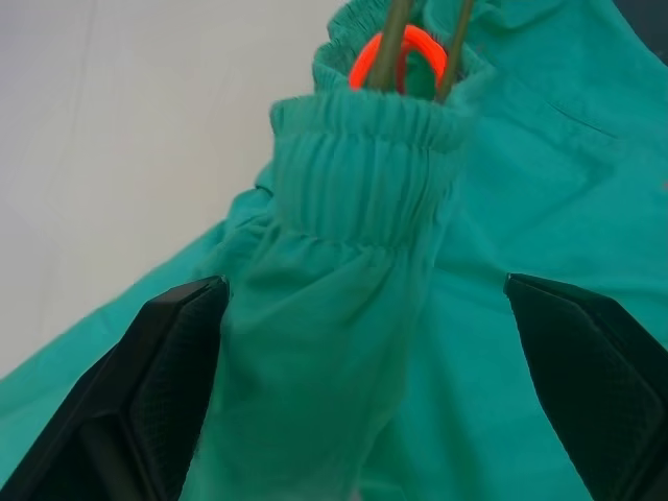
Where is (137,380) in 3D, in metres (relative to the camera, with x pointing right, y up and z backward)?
(-0.030, -0.019, -0.061)

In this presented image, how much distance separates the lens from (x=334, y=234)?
0.261 ft

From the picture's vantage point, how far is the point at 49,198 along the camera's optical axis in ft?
1.02

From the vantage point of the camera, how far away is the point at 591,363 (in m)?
0.07

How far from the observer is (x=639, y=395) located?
61 millimetres

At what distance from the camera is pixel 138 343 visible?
0.221 ft

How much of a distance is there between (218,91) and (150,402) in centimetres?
29.9

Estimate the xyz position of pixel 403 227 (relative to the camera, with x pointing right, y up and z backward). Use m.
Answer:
(0.013, 0.005, -0.081)

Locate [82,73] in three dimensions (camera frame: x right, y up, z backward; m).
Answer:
(-0.230, 0.165, -0.371)

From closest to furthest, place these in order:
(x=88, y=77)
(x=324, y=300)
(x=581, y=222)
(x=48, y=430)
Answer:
(x=48, y=430)
(x=324, y=300)
(x=581, y=222)
(x=88, y=77)

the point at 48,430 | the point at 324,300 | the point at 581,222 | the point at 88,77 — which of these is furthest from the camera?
the point at 88,77

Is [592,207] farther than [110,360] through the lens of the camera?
Yes

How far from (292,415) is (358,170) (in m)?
0.05

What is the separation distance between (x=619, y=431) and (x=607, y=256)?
0.14 meters

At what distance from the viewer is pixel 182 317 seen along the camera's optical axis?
7.5 cm

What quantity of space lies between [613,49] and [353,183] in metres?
0.22

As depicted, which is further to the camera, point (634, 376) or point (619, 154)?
point (619, 154)

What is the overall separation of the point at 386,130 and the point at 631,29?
226 mm

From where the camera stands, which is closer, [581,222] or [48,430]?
[48,430]

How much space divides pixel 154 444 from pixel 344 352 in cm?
3.7

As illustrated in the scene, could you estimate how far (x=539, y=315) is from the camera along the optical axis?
0.09m

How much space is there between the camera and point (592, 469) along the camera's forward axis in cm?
7.1

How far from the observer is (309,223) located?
0.264 feet
